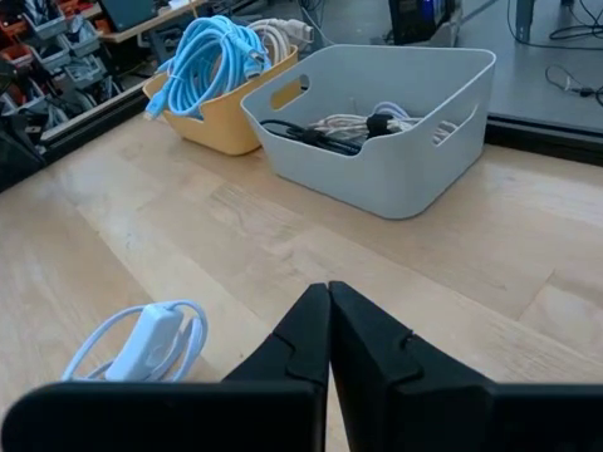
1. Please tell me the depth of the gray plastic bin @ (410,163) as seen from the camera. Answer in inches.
11.3
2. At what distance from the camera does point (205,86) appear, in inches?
21.2
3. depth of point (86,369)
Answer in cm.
29.4
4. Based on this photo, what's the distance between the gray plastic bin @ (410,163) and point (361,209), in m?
0.072
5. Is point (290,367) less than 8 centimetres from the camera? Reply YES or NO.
YES
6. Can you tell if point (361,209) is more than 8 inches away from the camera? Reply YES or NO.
YES
